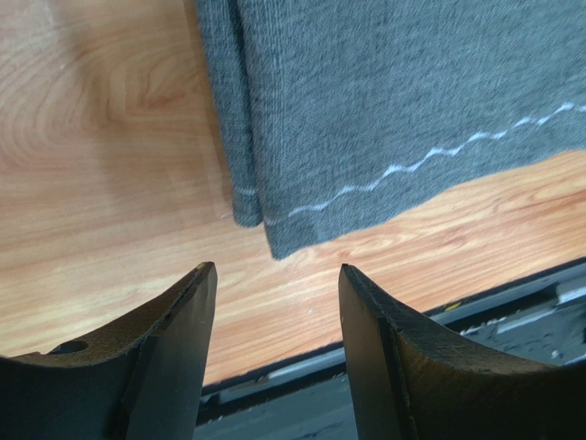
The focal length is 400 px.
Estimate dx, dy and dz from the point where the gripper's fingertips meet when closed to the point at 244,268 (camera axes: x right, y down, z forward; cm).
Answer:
(-1.7, 0.3, 4.1)

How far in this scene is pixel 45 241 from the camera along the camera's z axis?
148 millimetres

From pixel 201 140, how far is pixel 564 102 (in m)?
0.163

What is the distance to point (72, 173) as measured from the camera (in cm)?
13.7

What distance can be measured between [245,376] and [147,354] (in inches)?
7.47

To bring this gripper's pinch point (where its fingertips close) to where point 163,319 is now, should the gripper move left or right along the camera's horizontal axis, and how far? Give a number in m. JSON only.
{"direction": "left", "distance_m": 0.023}

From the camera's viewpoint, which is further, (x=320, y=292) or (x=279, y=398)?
(x=279, y=398)

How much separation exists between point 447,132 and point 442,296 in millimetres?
131

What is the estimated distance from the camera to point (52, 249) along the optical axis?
0.495 feet

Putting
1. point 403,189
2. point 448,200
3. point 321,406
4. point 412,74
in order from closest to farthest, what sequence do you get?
point 412,74
point 403,189
point 448,200
point 321,406

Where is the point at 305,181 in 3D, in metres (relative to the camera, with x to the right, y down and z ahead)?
(0.004, -0.014, 0.146)

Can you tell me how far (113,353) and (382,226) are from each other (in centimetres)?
15.9

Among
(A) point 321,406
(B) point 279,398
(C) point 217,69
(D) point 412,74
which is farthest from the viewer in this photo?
(A) point 321,406

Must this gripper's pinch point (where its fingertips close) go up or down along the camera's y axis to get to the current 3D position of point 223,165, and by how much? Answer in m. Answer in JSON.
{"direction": "up", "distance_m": 0.042}

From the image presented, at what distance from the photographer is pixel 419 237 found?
0.720ft

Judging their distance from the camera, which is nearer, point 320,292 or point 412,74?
point 412,74

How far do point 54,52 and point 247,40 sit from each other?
0.058 meters

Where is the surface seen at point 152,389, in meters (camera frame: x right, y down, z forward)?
(-0.027, 0.032, 0.074)

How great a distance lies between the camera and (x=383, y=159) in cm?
16.0

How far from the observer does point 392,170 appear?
0.164 meters

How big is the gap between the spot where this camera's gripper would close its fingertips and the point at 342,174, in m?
0.045

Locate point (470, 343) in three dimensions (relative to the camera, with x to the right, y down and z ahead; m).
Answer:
(0.037, 0.026, 0.083)

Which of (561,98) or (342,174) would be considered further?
(561,98)

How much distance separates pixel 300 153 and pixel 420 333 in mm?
76

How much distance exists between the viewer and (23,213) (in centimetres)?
13.9

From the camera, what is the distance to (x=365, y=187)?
0.161m

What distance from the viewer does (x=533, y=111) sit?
7.03 inches
